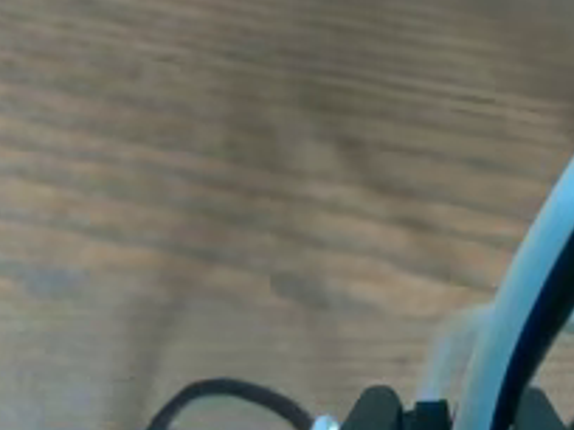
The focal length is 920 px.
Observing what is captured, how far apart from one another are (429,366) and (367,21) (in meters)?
0.136

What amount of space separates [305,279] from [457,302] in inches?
2.27

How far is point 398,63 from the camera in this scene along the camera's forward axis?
0.357 meters

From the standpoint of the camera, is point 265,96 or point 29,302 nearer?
point 29,302

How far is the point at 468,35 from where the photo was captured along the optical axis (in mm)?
365

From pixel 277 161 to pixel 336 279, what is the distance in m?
0.048

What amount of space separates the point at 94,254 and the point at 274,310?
0.207 ft

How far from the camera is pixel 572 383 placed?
1.117 feet

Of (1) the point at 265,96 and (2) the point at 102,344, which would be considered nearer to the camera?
(2) the point at 102,344

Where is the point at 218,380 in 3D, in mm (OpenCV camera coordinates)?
(-21, 55, 323)

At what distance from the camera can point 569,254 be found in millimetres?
89

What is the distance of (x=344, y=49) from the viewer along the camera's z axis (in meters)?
0.355

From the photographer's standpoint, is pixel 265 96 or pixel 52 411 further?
pixel 265 96

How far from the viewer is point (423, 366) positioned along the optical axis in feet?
1.098

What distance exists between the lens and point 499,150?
356 millimetres

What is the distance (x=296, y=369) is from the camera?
0.328m

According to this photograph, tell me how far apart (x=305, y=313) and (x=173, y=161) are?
7.1cm

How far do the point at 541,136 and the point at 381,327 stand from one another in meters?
0.102

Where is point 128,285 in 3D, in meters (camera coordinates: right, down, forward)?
(-0.051, 0.023, 0.326)

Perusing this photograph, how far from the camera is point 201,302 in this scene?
328 mm

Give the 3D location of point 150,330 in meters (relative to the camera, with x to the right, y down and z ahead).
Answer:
(-0.043, 0.038, 0.324)
